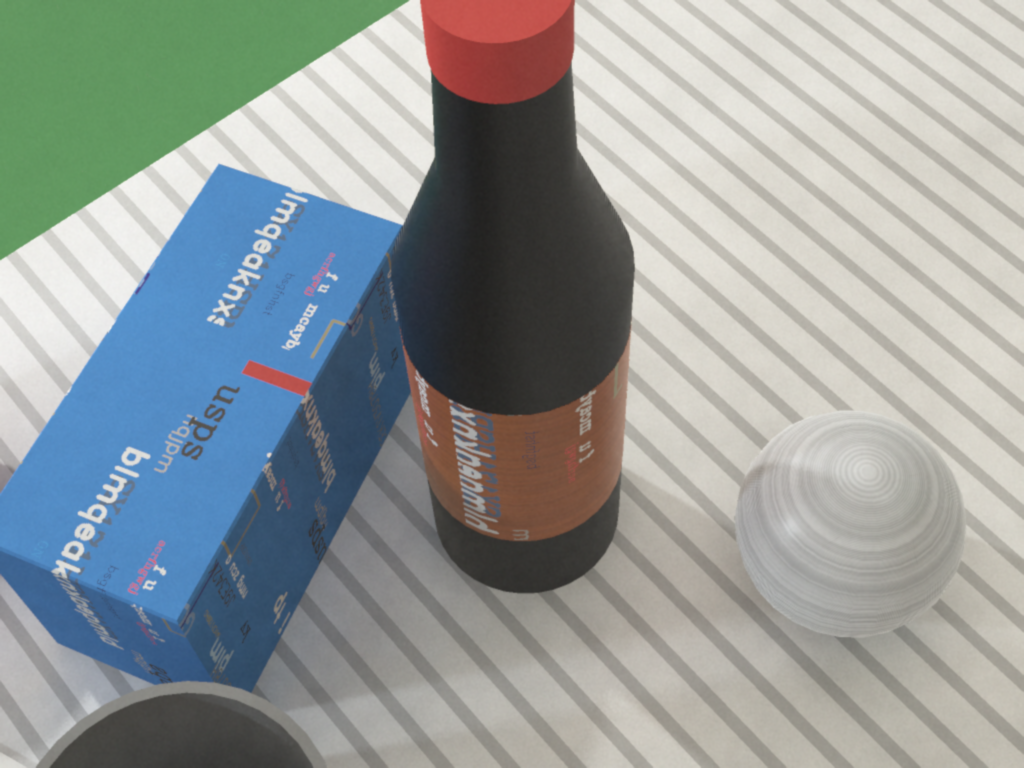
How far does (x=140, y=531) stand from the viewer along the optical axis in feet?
1.309

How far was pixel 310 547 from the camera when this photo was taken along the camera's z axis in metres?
0.465

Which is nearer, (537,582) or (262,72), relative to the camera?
(537,582)

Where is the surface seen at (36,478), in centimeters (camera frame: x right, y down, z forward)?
(-12.9, 2.6, 40.8)

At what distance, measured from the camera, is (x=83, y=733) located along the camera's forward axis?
371 millimetres

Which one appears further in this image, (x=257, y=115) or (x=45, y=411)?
(x=257, y=115)

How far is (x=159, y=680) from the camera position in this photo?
1.483 ft

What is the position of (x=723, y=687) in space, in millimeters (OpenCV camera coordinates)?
(64, 92, 455)

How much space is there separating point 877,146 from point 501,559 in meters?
0.225

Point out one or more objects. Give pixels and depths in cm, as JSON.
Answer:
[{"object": "ball", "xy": [850, 523], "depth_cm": 41.2}]

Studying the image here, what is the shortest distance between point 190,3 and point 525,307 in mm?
1595

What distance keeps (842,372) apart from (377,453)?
15.9 centimetres

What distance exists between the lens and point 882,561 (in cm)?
41.2

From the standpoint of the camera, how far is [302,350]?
426mm

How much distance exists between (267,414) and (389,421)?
0.087 m

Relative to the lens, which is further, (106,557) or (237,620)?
(237,620)

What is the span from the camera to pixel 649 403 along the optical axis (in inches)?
19.90

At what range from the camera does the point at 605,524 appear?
0.458 metres
